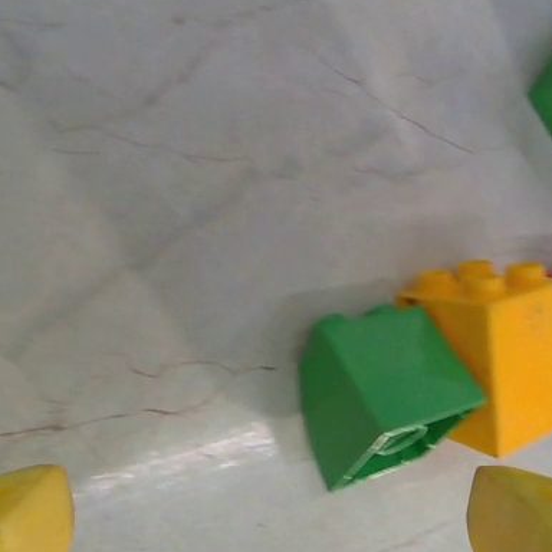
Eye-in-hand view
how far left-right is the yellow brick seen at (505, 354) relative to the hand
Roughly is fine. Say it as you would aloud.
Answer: Right by fifty-six millimetres
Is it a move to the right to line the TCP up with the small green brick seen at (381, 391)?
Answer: Yes
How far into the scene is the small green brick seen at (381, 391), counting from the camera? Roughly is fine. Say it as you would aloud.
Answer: One hundred twenty-five millimetres
